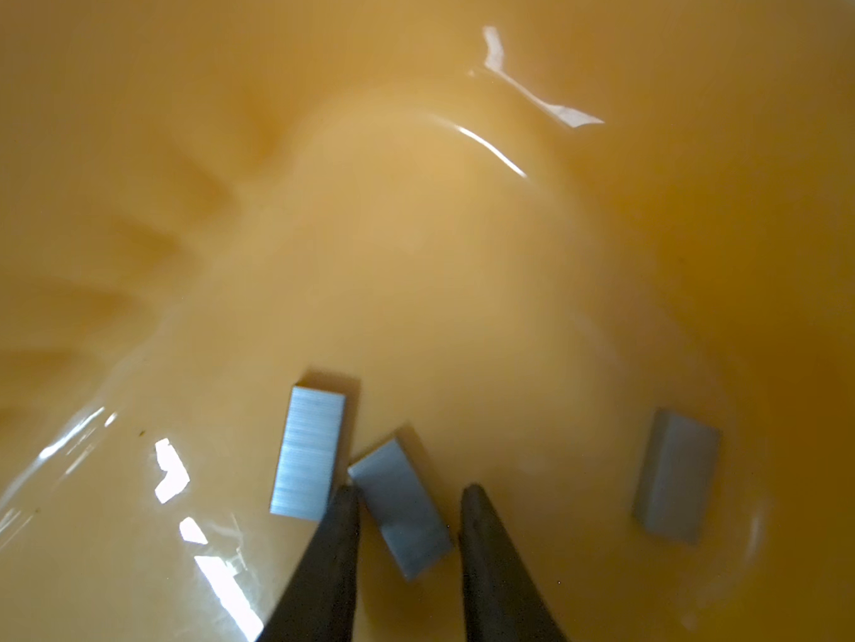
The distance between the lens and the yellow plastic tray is 4.1 inches.
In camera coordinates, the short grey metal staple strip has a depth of 3.8 inches.
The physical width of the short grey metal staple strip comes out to 0.5 inches.
